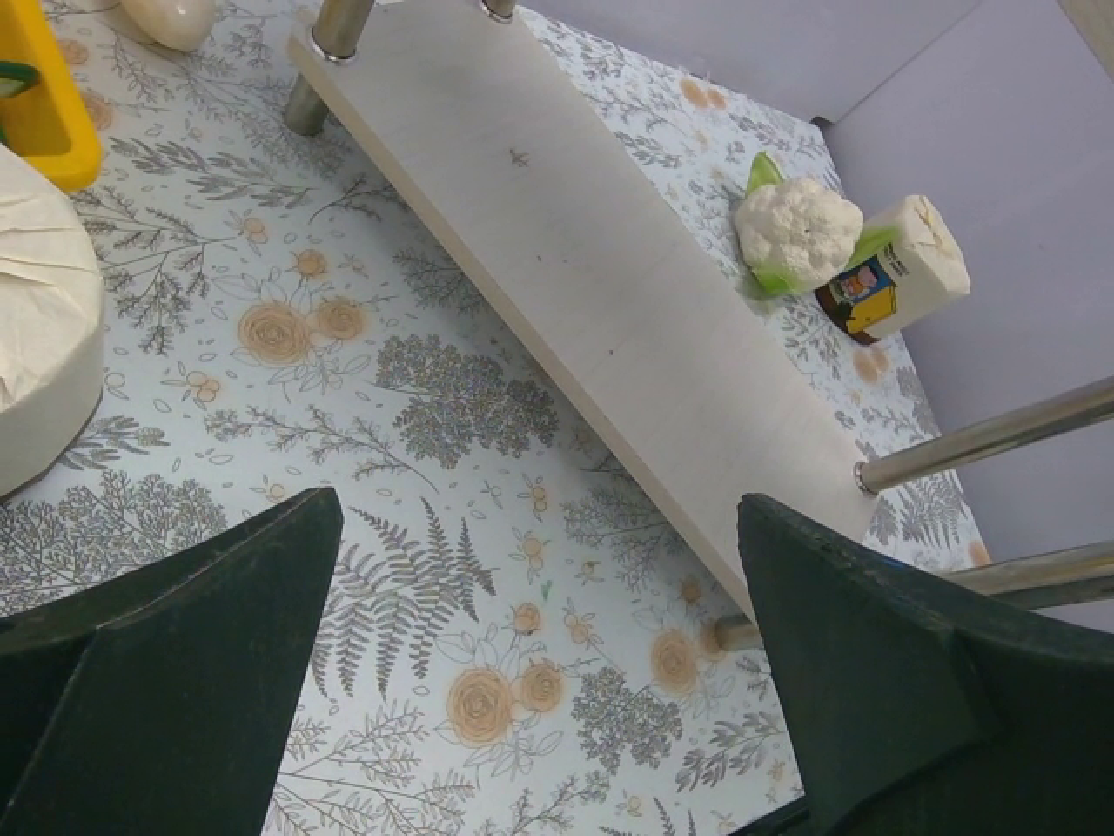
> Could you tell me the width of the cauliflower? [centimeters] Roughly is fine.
11 cm
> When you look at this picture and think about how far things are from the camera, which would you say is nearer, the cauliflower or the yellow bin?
the yellow bin
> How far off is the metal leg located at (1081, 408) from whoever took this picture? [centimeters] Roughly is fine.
41 cm
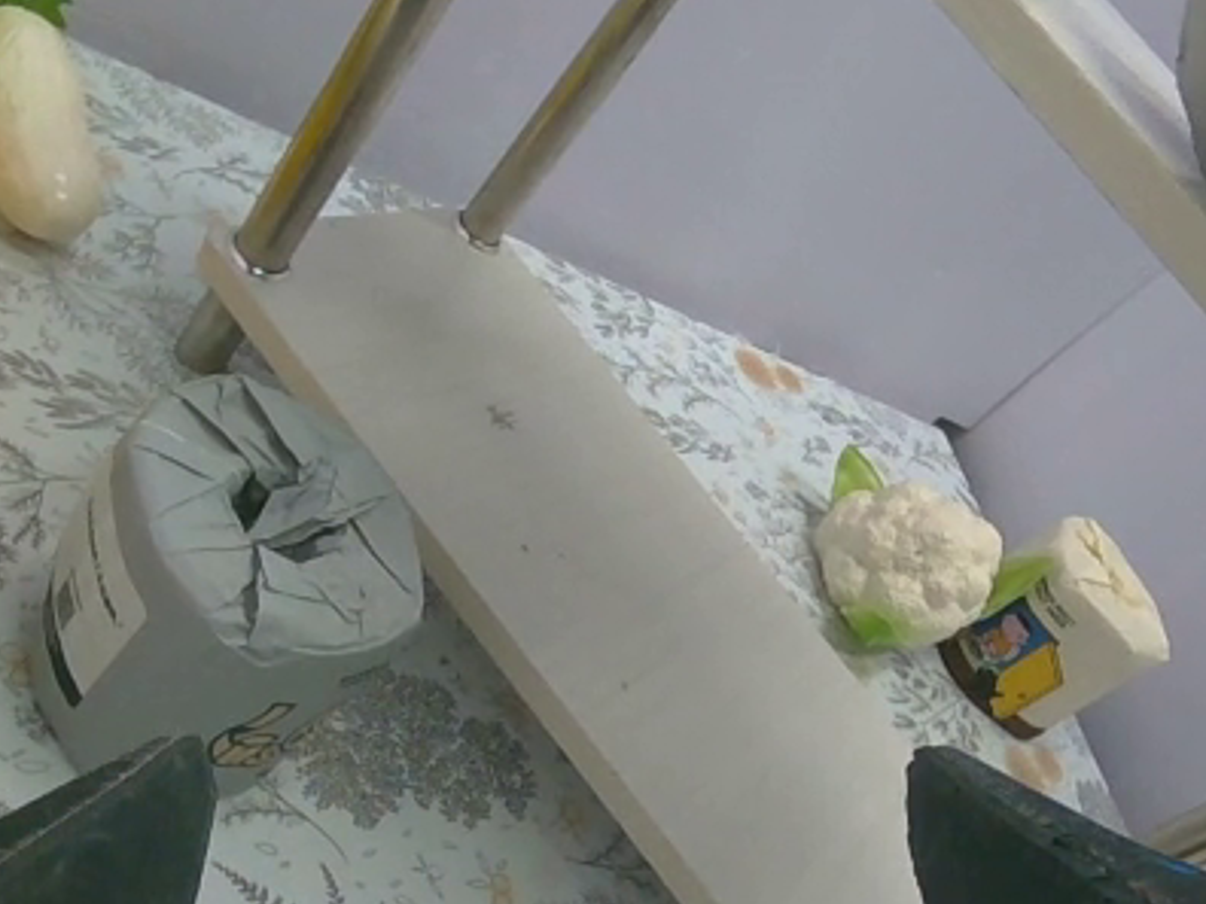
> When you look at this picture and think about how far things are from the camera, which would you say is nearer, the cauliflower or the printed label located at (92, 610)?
the printed label
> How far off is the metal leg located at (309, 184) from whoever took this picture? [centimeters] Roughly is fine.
49 cm
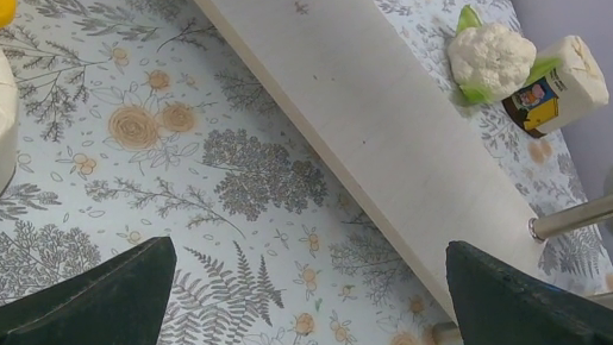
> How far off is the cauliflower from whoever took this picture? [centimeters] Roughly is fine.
63 cm
